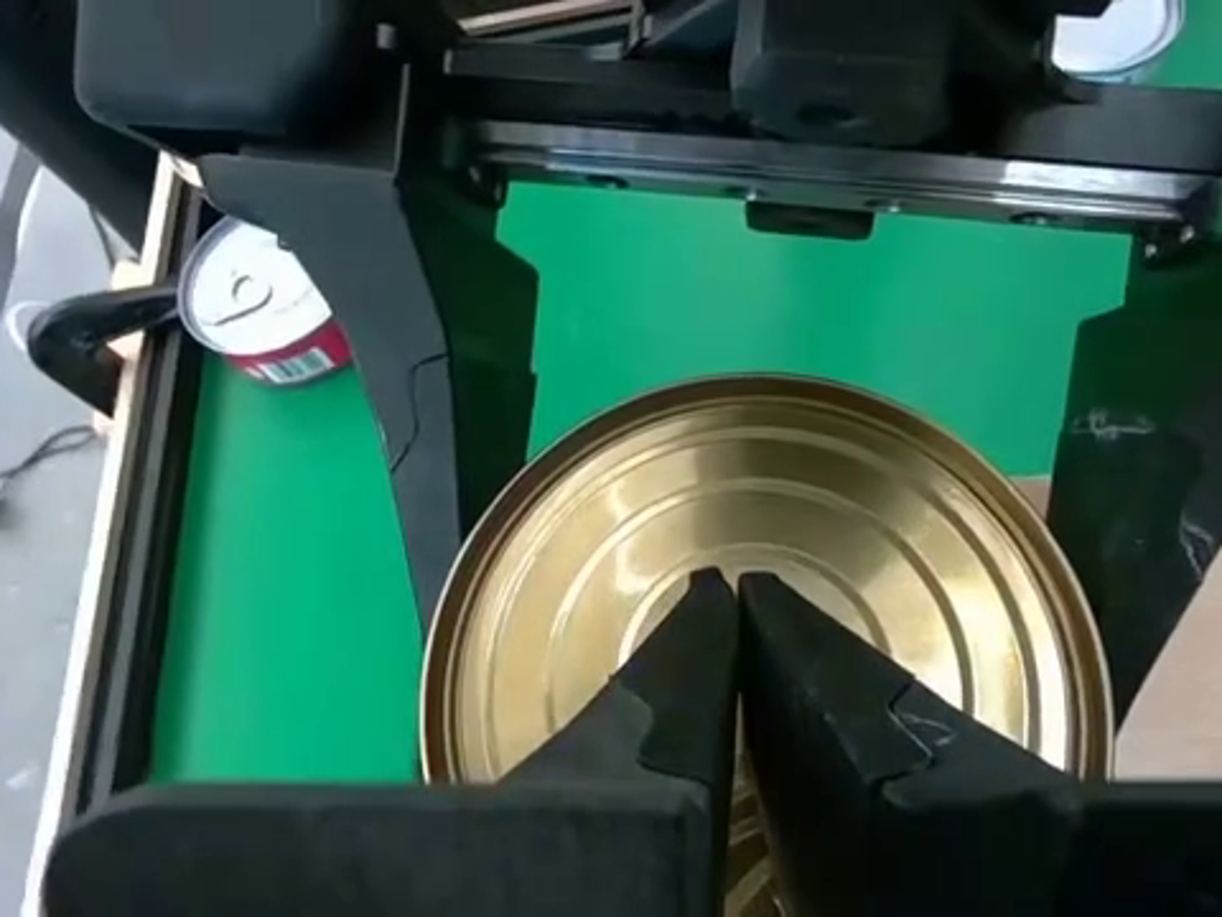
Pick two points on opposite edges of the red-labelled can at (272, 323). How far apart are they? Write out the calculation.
Physical size ≈ 7.2 cm
Edge pixels: (196, 247), (324, 375)
Apparent size = √((324 - 196)² + (375 - 247)²) = 181 px
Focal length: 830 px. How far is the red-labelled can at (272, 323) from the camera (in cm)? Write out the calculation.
Distance from the camera = focal length · physical size / apparent size = 830 · 7.2 / 181 = 33.0 cm
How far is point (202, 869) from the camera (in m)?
0.04
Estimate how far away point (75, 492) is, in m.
1.30
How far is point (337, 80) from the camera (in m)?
0.08
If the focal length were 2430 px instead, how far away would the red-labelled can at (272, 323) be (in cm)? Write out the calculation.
Distance from the camera = focal length · physical size / apparent size = 2430 · 7.2 / 181 = 96.7 cm
